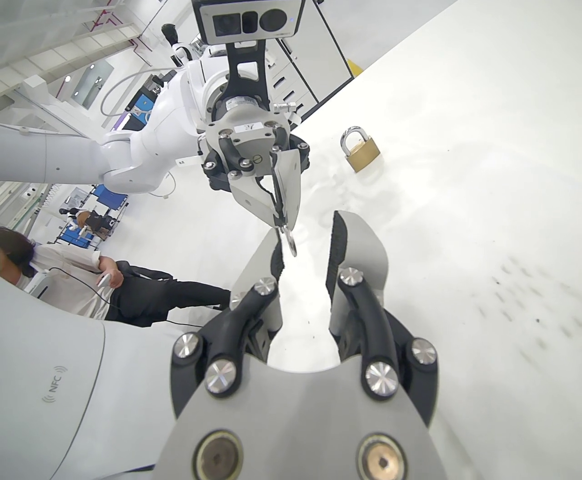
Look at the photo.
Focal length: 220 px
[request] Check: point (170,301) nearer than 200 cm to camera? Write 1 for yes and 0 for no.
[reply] 1
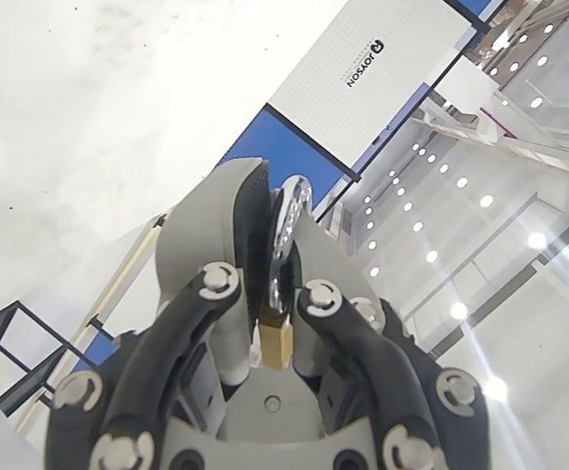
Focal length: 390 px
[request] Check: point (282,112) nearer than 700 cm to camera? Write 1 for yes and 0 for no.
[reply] 1
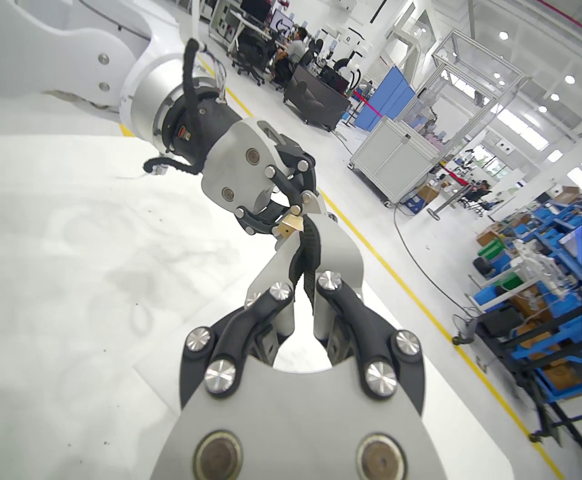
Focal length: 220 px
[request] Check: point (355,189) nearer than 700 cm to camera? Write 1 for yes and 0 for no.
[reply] 1
